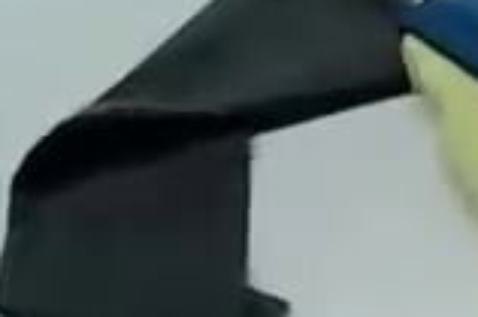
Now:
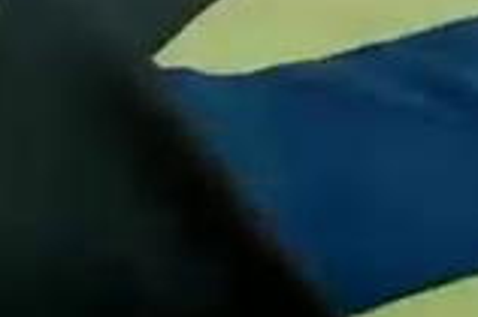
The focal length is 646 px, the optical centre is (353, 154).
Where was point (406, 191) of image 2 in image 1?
out of view
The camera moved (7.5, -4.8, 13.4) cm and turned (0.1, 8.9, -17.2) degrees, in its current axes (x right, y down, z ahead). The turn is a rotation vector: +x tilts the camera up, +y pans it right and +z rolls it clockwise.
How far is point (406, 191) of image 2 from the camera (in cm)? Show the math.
Match in image 1: out of view, so can't triangulate
Depth ≈ 19.6 cm
